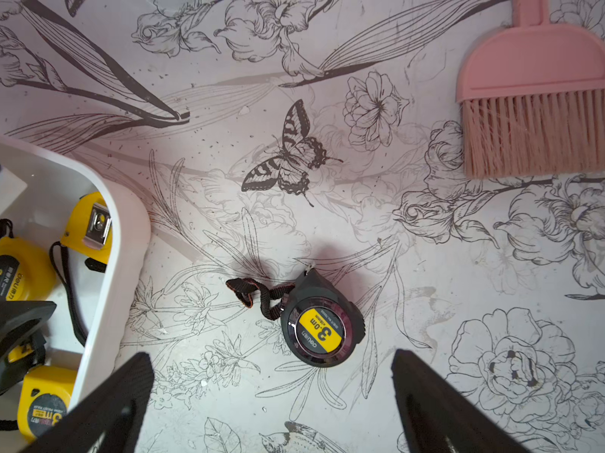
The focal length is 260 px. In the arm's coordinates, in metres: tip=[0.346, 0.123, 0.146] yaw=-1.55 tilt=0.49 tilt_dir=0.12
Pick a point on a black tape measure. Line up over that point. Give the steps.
Black tape measure: pixel (322, 321)
Where the gripper would land: (281, 287)
Offset right in the image ≈ 0.033 m
Offset up in the image ≈ -0.017 m
Image right, in the arm's axes = (cos(yaw), sin(yaw)) = (cos(-1.55), sin(-1.55)) = (0.021, -1.000)
Image up, in the arm's axes = (-sin(yaw), cos(yaw)) = (1.000, 0.021)
Move = offset right × image right + offset up × image up = 0.033 × (0.021, -1.000) + (-0.017) × (1.000, 0.021) = (-0.016, -0.033) m
New position = tip + move = (0.346, 0.123) + (-0.016, -0.033) = (0.330, 0.090) m
Distance to move = √((-0.016)² + (-0.033)²) = 0.037 m
Lined up already (within 0.02 m)? 0.037 ≥ 0.02, so no
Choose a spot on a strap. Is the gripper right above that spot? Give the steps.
Strap: pixel (242, 287)
Where the gripper would land: (281, 287)
Offset right in the image ≈ -0.032 m
Offset up in the image ≈ 0.005 m
Image right, in the arm's axes = (cos(yaw), sin(yaw)) = (cos(-1.55), sin(-1.55)) = (0.021, -1.000)
Image up, in the arm's axes = (-sin(yaw), cos(yaw)) = (1.000, 0.021)
Move = offset right × image right + offset up × image up = -0.032 × (0.021, -1.000) + 0.005 × (1.000, 0.021) = (0.004, 0.032) m
New position = tip + move = (0.346, 0.123) + (0.004, 0.032) = (0.350, 0.155) m
Distance to move = √(0.004² + 0.032²) = 0.032 m
Lined up (within 0.02 m)? 0.032 ≥ 0.02, so no
